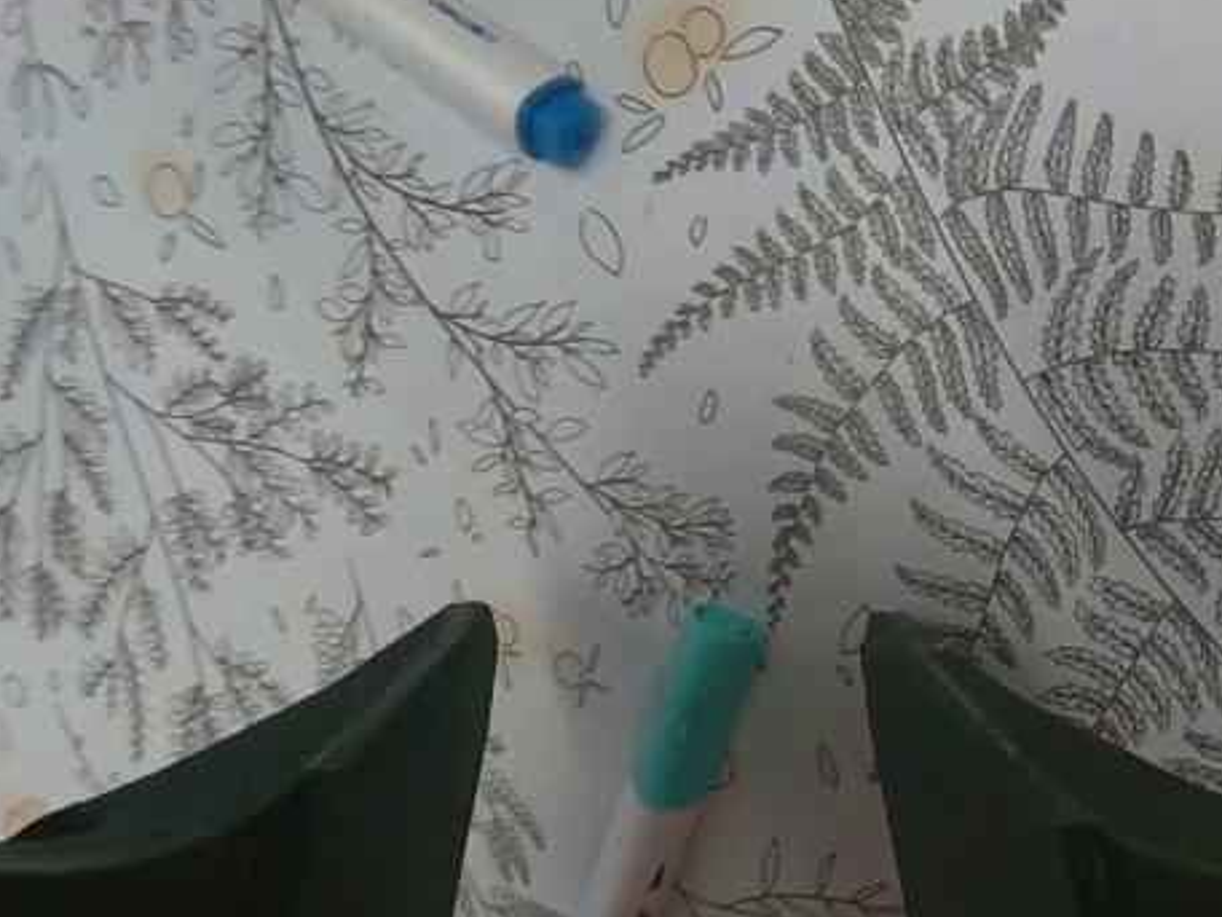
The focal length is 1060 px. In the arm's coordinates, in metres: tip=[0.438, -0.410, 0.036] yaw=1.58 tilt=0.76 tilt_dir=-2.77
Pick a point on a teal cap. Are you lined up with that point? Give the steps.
Teal cap: pixel (716, 655)
Where the gripper would land if it went straight down: (701, 609)
Error right in the picture ≈ 0.004 m
Error up in the picture ≈ -0.005 m
Picture right, in the arm's axes = (cos(yaw), sin(yaw)) = (cos(1.58), sin(1.58)) = (-0.009, 1.000)
Picture up, in the arm's axes = (-sin(yaw), cos(yaw)) = (-1.000, -0.009)
Move = error right × picture right + error up × picture up = 0.004 × (-0.009, 1.000) + (-0.005) × (-1.000, -0.009) = (0.005, 0.004) m
Target = tip + move = (0.438, -0.410) + (0.005, 0.004) = (0.443, -0.406) m
Length of the move = √(0.005² + 0.004²) = 0.006 m
Lined up (within 0.02 m)? 0.006 < 0.02, so yes
